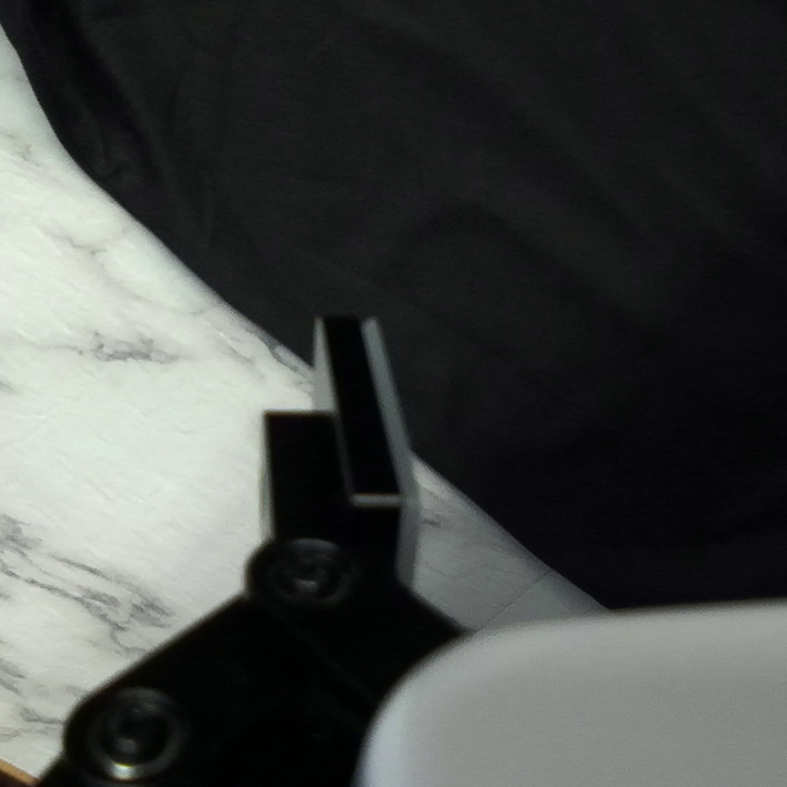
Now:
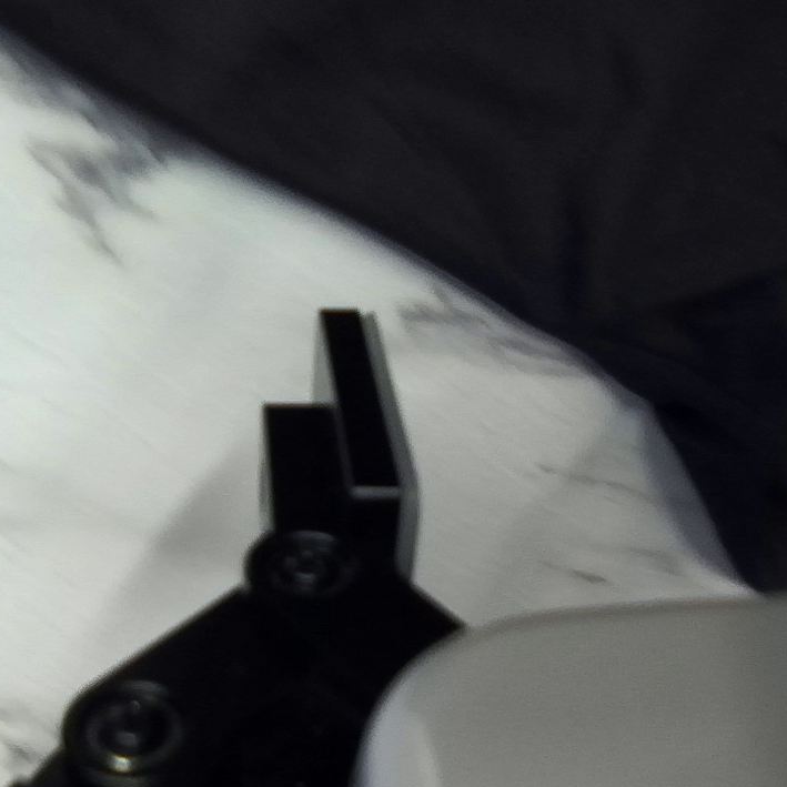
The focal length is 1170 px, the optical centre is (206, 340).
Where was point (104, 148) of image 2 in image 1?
out of view
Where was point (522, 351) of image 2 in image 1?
out of view
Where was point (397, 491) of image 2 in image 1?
on the gripper
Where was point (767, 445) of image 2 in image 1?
[69, 6]
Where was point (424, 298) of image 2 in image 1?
out of view
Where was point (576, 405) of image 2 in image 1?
out of view
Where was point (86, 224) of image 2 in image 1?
out of view
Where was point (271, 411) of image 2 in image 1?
on the gripper
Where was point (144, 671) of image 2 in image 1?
on the gripper
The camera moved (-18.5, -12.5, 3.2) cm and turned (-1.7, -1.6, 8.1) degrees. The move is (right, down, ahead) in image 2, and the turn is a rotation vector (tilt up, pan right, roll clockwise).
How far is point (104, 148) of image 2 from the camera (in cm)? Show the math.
Match in image 1: out of view, so can't triangulate
Depth by eye ≈ 25.5 cm
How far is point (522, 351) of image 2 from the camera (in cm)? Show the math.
Match in image 1: out of view, so can't triangulate
Depth by eye ≈ 29.0 cm
